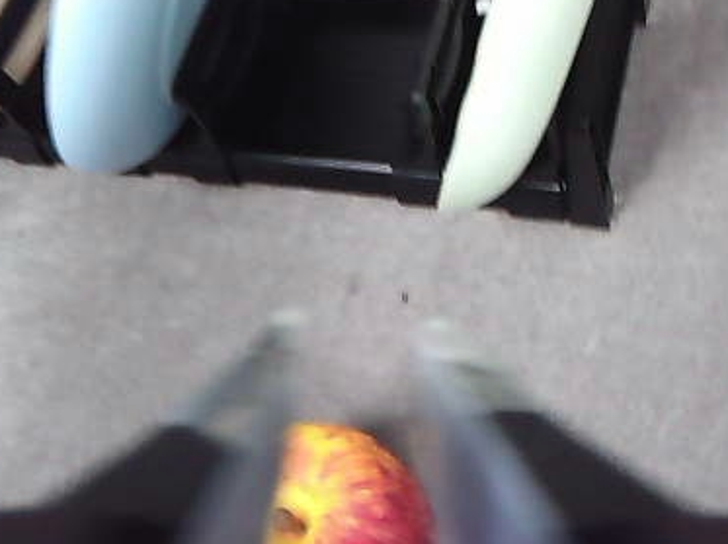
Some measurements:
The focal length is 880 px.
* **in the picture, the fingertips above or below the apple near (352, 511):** Above.
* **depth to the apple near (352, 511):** 272 millimeters.
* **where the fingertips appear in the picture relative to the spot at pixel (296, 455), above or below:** Above.
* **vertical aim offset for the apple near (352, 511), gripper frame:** Down: 123 millimeters.
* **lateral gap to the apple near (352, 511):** Left: 2 millimeters.
